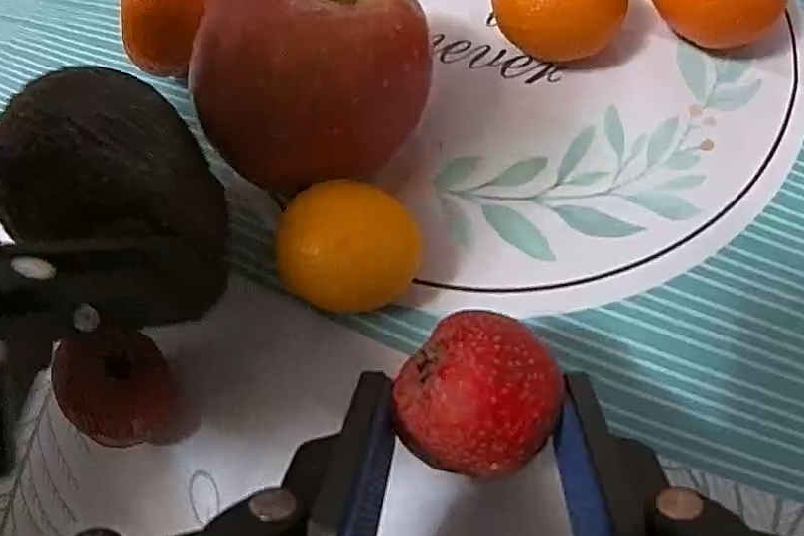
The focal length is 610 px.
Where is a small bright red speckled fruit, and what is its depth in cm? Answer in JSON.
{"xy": [475, 392], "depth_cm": 10.2}
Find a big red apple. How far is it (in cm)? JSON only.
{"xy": [312, 69], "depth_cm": 13.1}
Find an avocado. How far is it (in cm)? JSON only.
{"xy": [104, 194], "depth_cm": 11.3}
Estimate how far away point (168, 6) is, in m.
0.172
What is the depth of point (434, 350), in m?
0.110
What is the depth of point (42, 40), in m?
0.236
